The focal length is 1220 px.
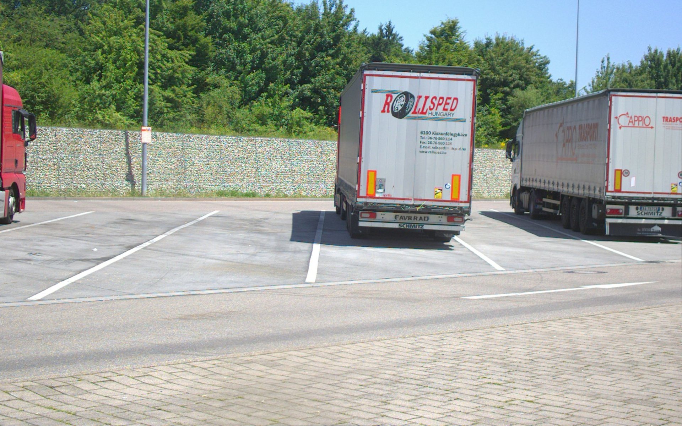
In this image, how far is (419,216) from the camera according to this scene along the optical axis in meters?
27.0

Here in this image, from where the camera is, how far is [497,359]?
9.82 m

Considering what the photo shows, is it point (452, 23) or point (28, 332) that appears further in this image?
point (452, 23)

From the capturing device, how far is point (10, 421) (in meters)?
6.98

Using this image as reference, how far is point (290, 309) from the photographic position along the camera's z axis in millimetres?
14733

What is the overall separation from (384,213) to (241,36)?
1247 inches

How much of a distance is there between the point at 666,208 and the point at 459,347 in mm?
23081

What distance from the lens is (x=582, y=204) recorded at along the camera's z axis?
36.7m

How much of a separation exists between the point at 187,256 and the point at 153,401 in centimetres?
1500

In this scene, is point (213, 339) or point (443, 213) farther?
point (443, 213)

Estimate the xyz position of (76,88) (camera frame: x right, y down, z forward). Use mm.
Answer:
(-10536, -4788, 48963)

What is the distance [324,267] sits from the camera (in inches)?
851

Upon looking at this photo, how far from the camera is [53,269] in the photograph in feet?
63.5

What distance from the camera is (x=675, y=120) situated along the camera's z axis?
105 ft

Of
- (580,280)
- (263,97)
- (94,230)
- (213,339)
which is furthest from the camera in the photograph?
(263,97)

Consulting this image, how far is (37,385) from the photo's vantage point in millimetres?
8021

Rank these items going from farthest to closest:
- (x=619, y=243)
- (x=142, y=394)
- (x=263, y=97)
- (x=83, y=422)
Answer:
1. (x=263, y=97)
2. (x=619, y=243)
3. (x=142, y=394)
4. (x=83, y=422)

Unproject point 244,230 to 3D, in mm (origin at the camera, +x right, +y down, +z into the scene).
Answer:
(-2351, 532, 30206)

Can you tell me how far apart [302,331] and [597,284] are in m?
8.33

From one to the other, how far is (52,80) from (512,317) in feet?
123

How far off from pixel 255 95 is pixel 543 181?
1819cm

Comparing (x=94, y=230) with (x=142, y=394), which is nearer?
(x=142, y=394)

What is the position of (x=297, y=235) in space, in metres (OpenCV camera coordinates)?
(-1.00, 0.65, 29.30)
